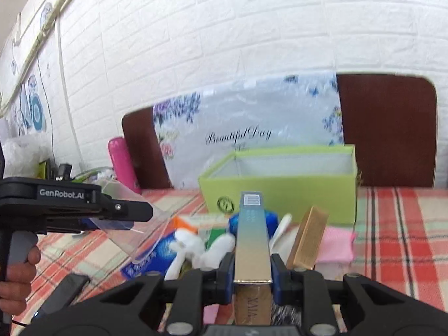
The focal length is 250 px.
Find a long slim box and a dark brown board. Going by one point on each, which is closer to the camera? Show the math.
Long slim box: at (252, 239), depth ≈ 13.5 cm
Dark brown board: at (387, 128), depth ≈ 42.3 cm
Comparison: 13.5 < 42.3
Closer: long slim box
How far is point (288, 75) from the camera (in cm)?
46.8
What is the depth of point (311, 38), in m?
0.418
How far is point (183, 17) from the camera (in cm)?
47.9
